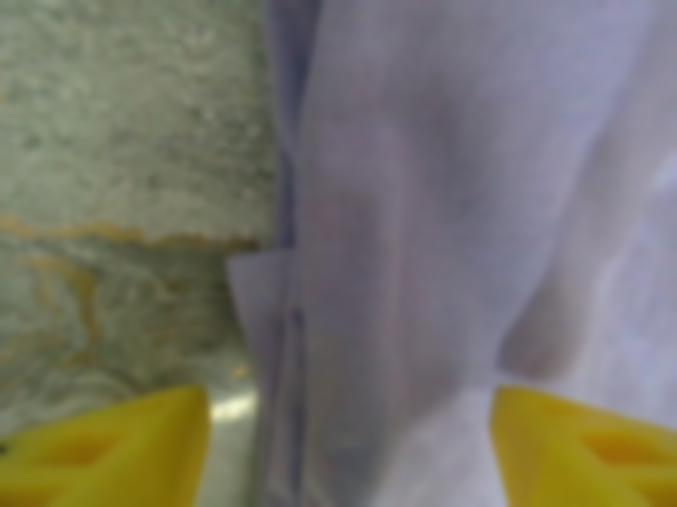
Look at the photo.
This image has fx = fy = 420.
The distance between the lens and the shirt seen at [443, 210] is 94 millimeters.
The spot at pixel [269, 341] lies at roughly 97 millimeters from the camera.
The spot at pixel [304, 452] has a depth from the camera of 96 millimeters.
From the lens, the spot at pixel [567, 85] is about 93 millimeters away.
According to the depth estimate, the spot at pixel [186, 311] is 94 millimeters from the camera.
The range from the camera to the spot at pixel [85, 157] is 81 millimeters.
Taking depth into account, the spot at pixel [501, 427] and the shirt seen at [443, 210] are 48 millimeters apart.
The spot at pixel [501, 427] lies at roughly 87 millimeters from the camera.
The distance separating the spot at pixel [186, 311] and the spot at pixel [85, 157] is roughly 38 millimeters.
